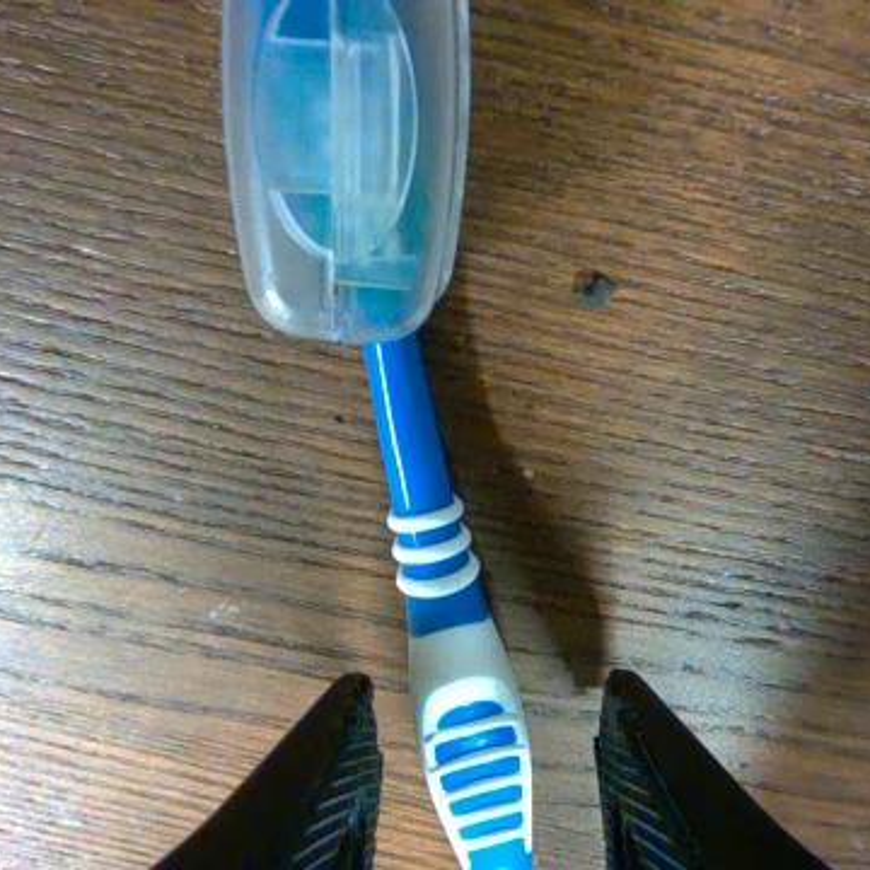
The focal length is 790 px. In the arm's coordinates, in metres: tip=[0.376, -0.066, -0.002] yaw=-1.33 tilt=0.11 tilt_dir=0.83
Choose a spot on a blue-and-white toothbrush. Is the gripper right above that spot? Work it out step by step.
Blue-and-white toothbrush: at (344, 68)
Spot straight below the gripper: (487, 714)
Gap right in the picture ≈ -0.012 m
Gap up in the picture ≈ 0.070 m
Picture right, in the arm's axes = (cos(yaw), sin(yaw)) = (cos(-1.33), sin(-1.33)) = (0.238, -0.971)
Picture up, in the arm's axes = (-sin(yaw), cos(yaw)) = (0.971, 0.238)
Move = gap right × picture right + gap up × picture up = -0.012 × (0.238, -0.971) + 0.070 × (0.971, 0.238) = (0.065, 0.028) m
Target = tip + move = (0.376, -0.066) + (0.065, 0.028) = (0.441, -0.038) m
Length of the move = √(0.065² + 0.028²) = 0.071 m
Lined up (within 0.02 m)? 0.071 ≥ 0.02, so no
